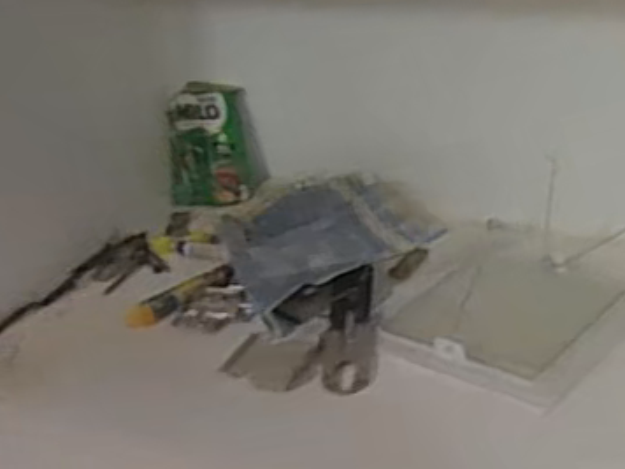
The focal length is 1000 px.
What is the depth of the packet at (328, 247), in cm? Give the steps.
Endpoints: (249, 307), (437, 218)
Real size ≈ 15.3 cm
Size in the image = sqrt((437 - 249)^2 + (307 - 218)^2) = 208 px
Depth = focal length * real size / size in the image = 1000 * 15.3 / 208 = 73.6 cm
